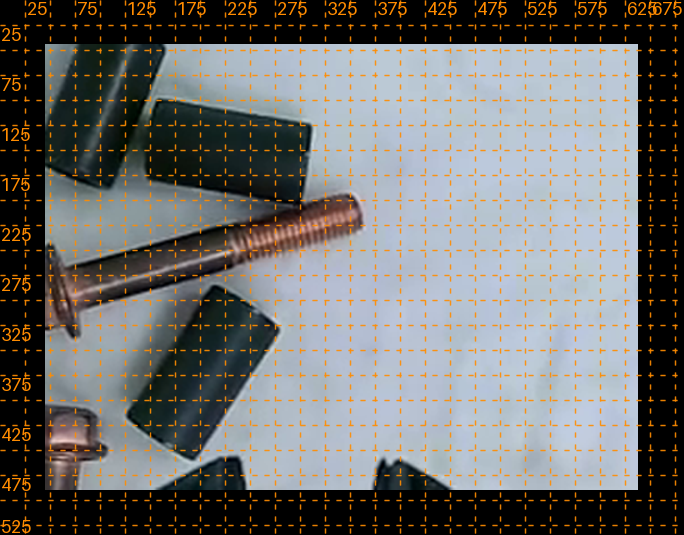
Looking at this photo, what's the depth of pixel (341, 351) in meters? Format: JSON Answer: {"value_m": 0.225}
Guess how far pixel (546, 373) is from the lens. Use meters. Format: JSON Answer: {"value_m": 0.226}
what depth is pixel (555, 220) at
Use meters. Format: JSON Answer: {"value_m": 0.230}
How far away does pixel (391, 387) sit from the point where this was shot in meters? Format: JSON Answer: {"value_m": 0.224}
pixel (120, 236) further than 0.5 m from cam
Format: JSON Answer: {"value": false}
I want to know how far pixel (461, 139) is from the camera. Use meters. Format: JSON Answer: {"value_m": 0.230}
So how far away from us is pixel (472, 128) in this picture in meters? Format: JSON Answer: {"value_m": 0.231}
